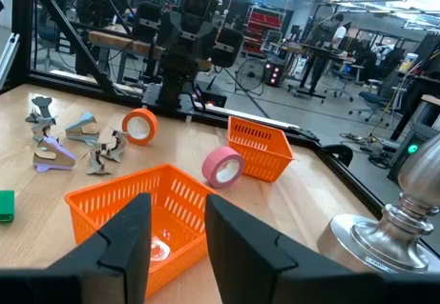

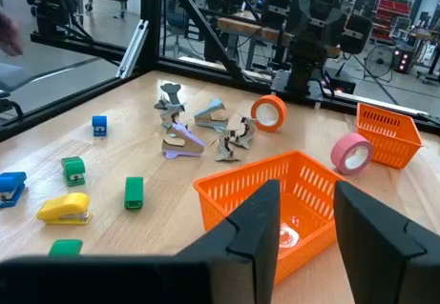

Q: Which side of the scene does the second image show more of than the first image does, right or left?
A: left
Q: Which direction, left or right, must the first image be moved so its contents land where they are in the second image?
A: right
